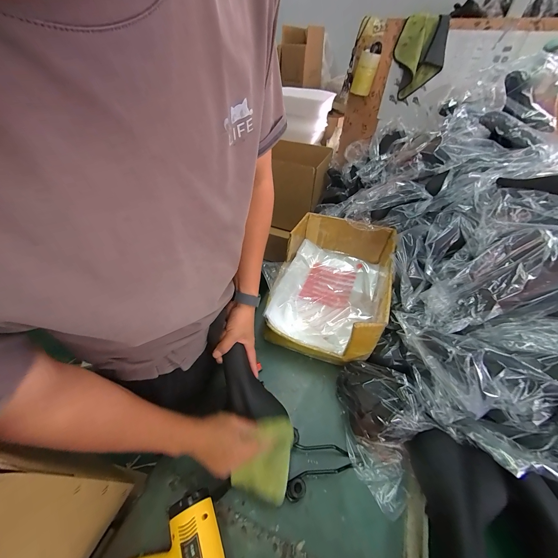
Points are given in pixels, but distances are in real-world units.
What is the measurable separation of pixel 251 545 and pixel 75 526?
296 millimetres

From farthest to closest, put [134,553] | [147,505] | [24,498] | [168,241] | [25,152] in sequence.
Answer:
[147,505], [134,553], [24,498], [168,241], [25,152]

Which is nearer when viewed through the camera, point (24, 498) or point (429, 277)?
point (24, 498)

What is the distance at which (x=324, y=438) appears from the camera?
55.9cm

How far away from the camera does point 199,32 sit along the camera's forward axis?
0.580ft

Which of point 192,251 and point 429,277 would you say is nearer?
point 192,251

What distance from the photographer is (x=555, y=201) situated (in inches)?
20.30

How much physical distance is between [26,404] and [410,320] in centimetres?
66.2

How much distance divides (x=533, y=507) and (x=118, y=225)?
78.5 cm

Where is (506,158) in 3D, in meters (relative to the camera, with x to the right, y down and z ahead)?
(0.576, -0.306, 0.607)

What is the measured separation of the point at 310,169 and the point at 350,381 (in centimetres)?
86.4

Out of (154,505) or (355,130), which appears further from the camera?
(355,130)

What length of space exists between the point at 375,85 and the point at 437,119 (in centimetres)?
32.2

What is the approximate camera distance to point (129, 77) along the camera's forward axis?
0.497 ft

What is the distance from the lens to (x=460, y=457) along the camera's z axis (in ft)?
1.59

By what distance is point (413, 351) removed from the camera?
0.59m

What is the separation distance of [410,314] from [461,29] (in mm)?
1078

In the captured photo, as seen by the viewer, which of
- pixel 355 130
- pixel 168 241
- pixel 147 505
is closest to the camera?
pixel 168 241

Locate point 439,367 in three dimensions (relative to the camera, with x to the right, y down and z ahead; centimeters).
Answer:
(35.2, 19.5, 52.7)

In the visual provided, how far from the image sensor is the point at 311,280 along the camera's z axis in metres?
0.84

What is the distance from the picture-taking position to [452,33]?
882mm

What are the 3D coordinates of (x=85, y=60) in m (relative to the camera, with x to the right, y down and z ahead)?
(-0.105, -0.118, 0.130)

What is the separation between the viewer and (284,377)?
66.2 cm
